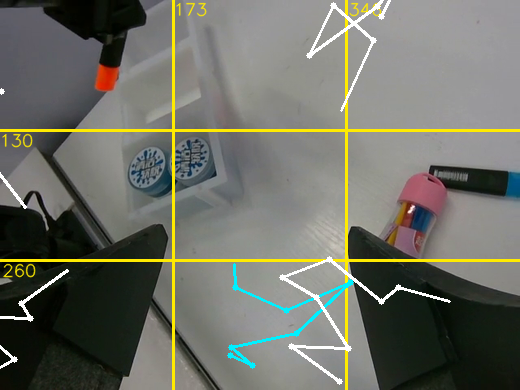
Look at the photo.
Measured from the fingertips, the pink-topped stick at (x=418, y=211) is 23.4 cm away.
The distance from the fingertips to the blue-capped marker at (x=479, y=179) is 29.4 cm.
